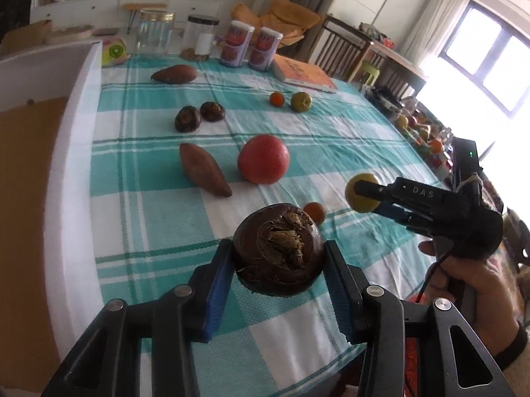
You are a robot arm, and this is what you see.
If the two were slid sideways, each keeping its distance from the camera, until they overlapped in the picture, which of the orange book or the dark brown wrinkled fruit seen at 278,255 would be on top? the dark brown wrinkled fruit
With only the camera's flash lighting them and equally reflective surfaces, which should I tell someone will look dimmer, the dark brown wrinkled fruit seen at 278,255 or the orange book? the orange book
